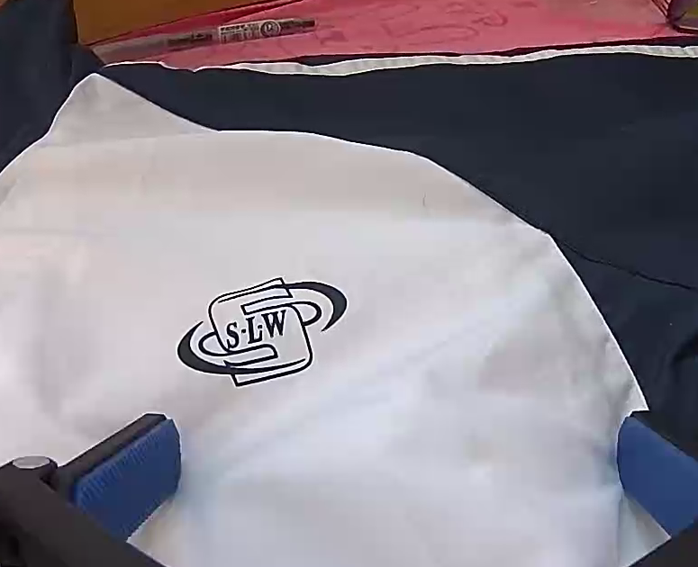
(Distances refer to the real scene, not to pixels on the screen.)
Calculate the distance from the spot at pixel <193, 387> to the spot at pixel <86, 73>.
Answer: approx. 0.165 m
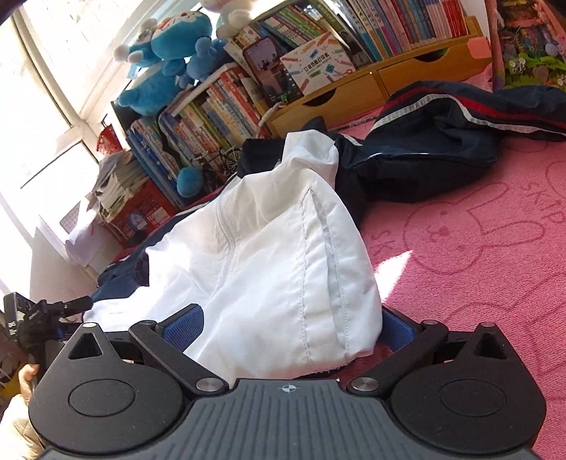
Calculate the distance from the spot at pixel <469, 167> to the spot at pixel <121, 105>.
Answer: approx. 0.726 m
